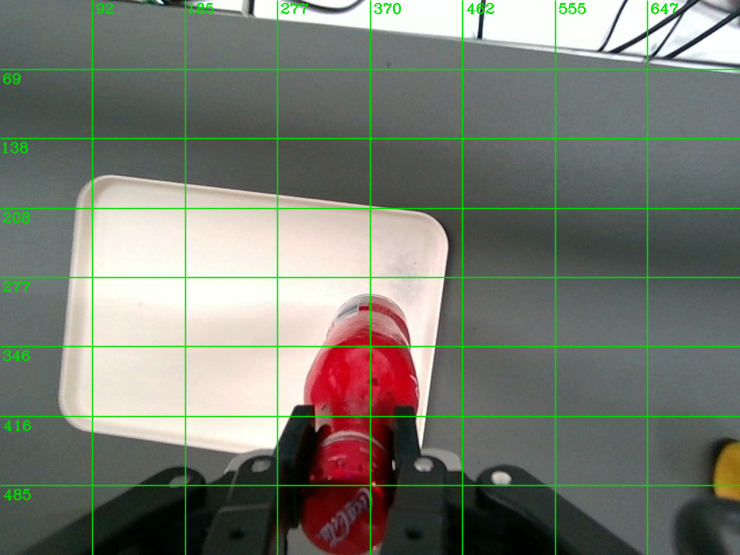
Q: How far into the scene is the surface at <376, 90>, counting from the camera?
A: 17.7 inches
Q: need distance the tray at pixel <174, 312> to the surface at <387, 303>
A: 11.4 inches
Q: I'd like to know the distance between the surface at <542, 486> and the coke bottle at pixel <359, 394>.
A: 3.0 inches
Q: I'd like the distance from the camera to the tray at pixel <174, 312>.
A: 18.3 inches
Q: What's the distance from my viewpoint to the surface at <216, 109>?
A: 17.9 inches
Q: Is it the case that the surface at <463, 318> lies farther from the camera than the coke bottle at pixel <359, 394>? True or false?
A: true
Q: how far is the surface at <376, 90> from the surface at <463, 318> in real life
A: 9.8 inches
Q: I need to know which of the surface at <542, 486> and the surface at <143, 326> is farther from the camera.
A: the surface at <143, 326>
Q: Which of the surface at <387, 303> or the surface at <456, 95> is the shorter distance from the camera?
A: the surface at <387, 303>
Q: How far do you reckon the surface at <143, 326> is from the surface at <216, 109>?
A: 9.4 inches
